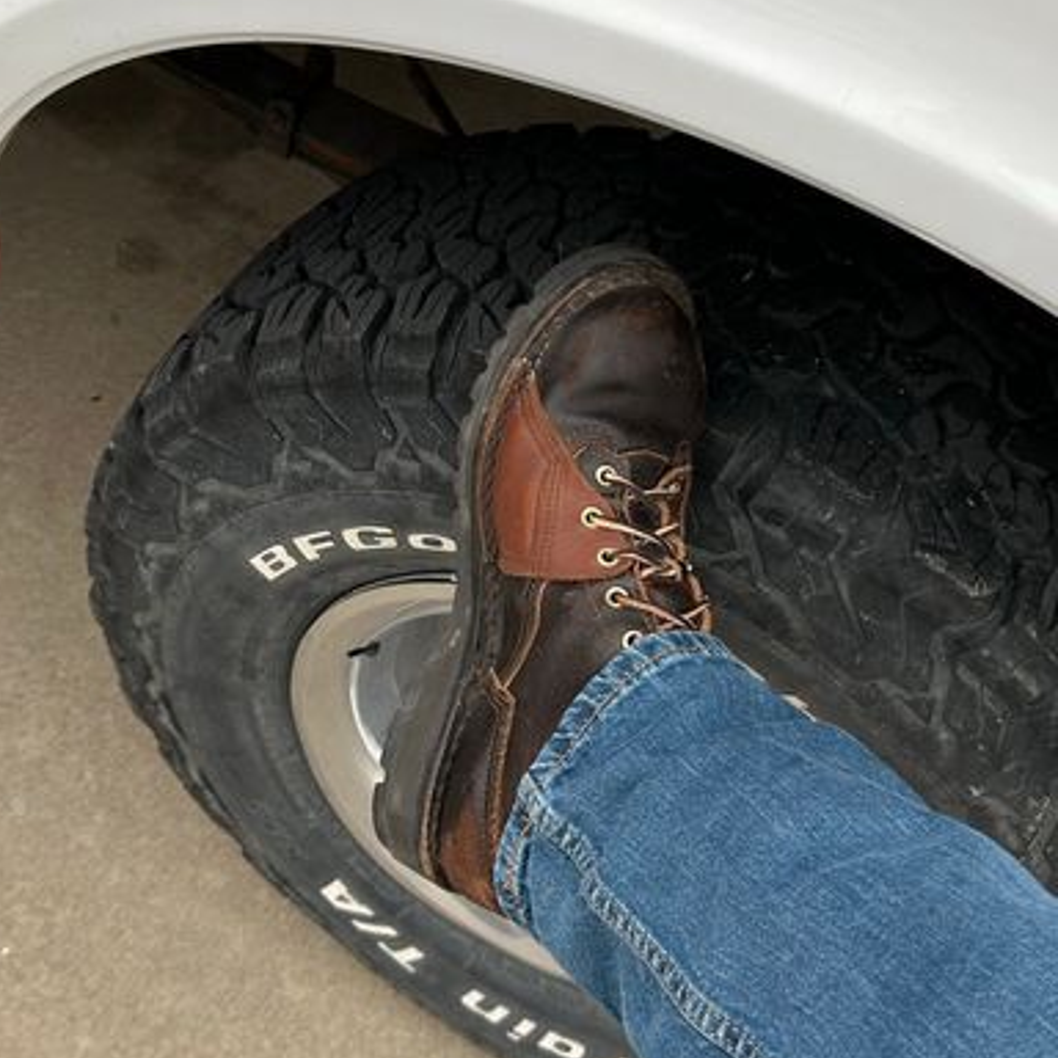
The scene depth at the boot sole is 113.0 cm.
From the lens, point <902, 483> is about 101.9 cm away.
From the lens, the brown leather boot is about 113.4 cm away.
In this image, the depth of the wheel rim is roughly 129.9 cm.
The z-distance from the camera to the jean cuff is 108.0 cm.
Measured from the camera, point <84, 323> is 165.3 cm away.
The boot sole at <461, 648> lies at a distance from the jean cuff at <574, 742> of about 8.1 cm.
The segment joining the brown leather boot at <552, 546> and the wheel rim at <362, 717> has a length of 21.1 cm.
